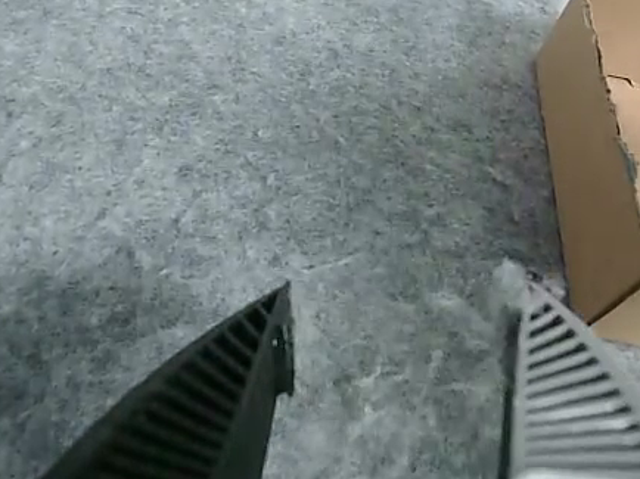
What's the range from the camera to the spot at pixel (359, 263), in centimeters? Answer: about 23.5 cm
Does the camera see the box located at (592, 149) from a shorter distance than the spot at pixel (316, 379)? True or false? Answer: false
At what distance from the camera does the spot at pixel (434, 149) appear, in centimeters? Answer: about 27.3 cm
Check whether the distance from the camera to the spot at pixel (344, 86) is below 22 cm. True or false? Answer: false
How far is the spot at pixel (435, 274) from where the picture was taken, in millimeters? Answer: about 239 mm
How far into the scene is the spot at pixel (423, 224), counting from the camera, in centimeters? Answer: about 25.1 cm
